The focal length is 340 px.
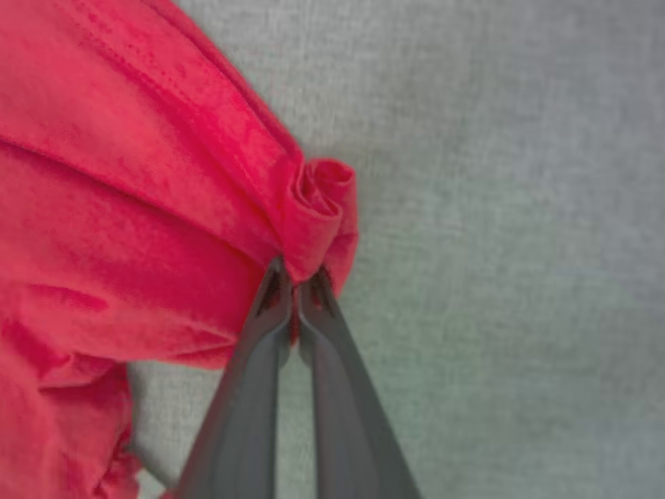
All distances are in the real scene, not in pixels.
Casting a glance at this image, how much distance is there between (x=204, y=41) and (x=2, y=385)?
13.9 cm

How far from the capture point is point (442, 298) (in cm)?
11.4

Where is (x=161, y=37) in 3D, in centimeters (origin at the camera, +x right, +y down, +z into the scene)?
(-4.7, -5.9, 8.7)

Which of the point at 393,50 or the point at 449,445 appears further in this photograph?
the point at 449,445

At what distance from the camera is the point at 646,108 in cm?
11.0

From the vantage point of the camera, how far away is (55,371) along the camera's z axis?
0.102 metres

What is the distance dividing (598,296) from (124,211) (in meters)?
0.155

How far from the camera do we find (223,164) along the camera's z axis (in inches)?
3.84

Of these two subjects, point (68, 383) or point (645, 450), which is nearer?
point (68, 383)

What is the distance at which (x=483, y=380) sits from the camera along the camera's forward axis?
0.398 feet

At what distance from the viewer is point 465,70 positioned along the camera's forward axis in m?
0.103

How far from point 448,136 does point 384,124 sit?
2.0 centimetres

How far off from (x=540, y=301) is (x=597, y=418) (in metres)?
0.053

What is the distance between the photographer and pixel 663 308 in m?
0.123

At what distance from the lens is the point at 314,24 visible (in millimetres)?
96

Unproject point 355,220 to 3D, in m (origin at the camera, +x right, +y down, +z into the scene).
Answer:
(0.007, -0.009, 0.103)

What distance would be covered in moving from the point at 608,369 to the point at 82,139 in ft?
0.617

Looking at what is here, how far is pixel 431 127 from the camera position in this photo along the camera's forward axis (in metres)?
0.104

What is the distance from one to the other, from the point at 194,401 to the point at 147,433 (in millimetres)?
28

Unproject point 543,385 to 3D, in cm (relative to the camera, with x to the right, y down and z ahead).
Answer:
(7.2, 4.7, 12.4)

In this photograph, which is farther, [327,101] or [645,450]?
[645,450]
